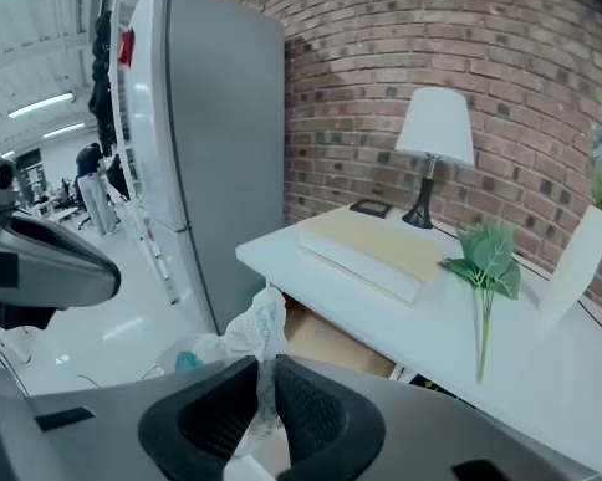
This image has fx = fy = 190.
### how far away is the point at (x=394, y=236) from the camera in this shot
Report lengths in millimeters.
328 mm

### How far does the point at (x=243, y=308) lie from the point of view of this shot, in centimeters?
92.8 cm

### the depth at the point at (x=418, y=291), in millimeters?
223 mm

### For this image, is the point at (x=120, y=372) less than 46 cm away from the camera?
No

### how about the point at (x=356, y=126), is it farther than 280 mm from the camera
Yes

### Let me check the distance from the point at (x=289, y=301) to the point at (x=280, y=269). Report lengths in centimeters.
18.8 cm

